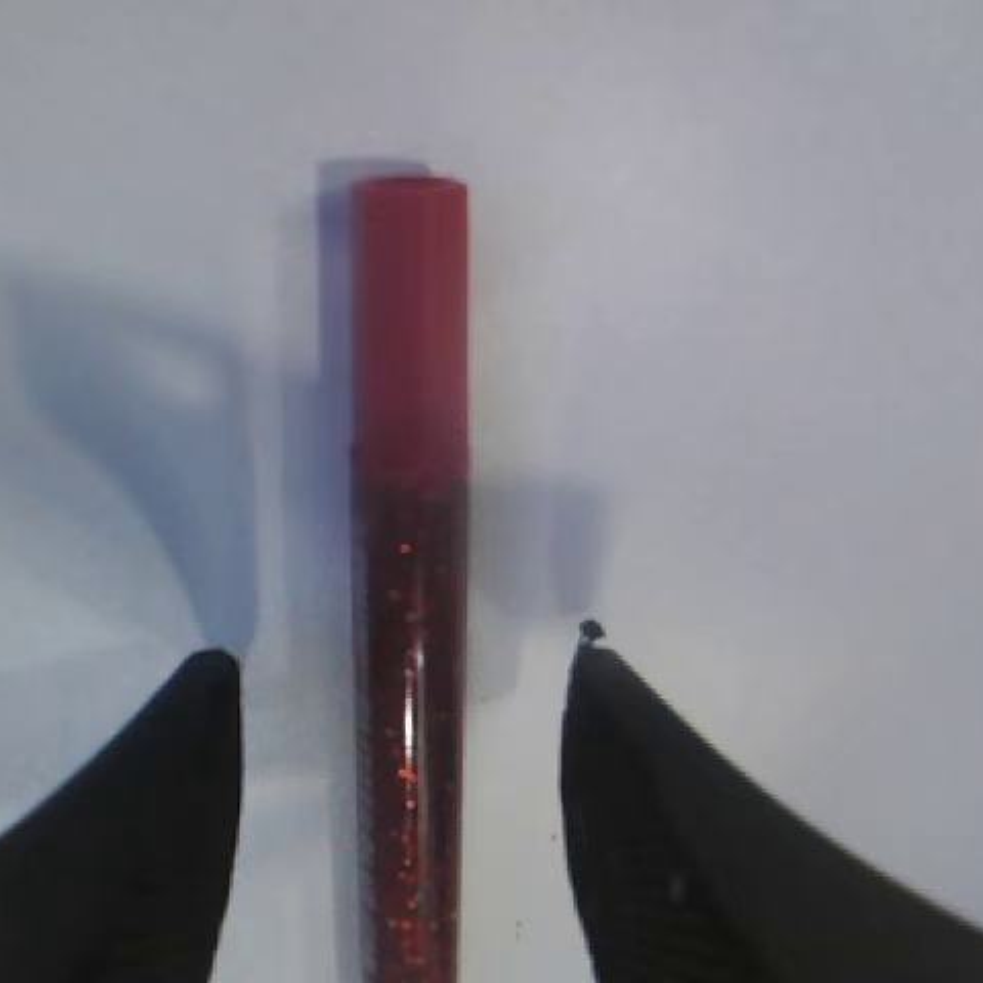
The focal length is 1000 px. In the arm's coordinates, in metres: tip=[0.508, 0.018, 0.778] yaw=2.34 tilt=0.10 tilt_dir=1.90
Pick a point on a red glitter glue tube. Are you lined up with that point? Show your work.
Red glitter glue tube: at (410, 220)
Where the gripper would land: (403, 711)
Offset right in the picture ~ 0.000 m
Offset up in the picture ~ 0.059 m
Picture right, in the arm's axes = (cos(yaw), sin(yaw)) = (cos(2.34), sin(2.34)) = (-0.696, 0.718)
Picture up, in the arm's axes = (-sin(yaw), cos(yaw)) = (-0.718, -0.696)
Move = offset right * picture right + offset up * picture up = 0.000 * (-0.696, 0.718) + 0.059 * (-0.718, -0.696) = (-0.042, -0.041) m
New position = tip + move = (0.508, 0.018) + (-0.042, -0.041) = (0.466, -0.023) m
Length of the move = sqrt((-0.042)**2 + (-0.041)**2) = 0.059 m
Lined up (within 0.02 m)? 0.059 >= 0.02, so no
